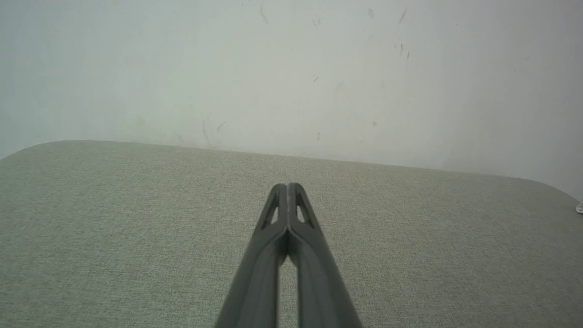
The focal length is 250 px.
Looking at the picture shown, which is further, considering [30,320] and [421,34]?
[421,34]

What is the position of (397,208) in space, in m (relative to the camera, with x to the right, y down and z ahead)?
(0.143, 0.061, 0.336)

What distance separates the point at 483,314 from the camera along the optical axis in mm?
217

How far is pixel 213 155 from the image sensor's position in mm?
430

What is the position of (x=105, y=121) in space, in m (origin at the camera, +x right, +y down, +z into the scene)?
(-0.421, -0.097, 0.555)

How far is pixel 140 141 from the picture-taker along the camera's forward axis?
58.6cm

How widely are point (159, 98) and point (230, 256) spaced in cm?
43.2

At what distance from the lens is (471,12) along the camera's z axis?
452mm

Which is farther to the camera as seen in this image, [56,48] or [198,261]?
[56,48]

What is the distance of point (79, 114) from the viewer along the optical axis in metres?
0.54

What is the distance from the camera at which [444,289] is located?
234 mm

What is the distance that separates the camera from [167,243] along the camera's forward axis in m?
0.26

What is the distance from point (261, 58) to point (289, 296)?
43.2 cm

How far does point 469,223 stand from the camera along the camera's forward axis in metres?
0.32

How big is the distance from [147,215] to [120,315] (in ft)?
0.38

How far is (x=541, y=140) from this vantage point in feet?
2.01

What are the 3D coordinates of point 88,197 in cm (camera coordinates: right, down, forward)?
(-25.5, 4.2, 31.0)

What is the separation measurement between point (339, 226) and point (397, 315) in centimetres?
10.5

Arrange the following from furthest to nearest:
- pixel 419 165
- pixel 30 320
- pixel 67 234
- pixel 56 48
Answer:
pixel 419 165
pixel 56 48
pixel 67 234
pixel 30 320

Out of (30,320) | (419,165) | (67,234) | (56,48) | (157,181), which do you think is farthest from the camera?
(419,165)

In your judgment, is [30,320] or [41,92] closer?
[30,320]

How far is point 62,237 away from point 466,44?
0.72 m

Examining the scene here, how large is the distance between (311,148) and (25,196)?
1.637ft
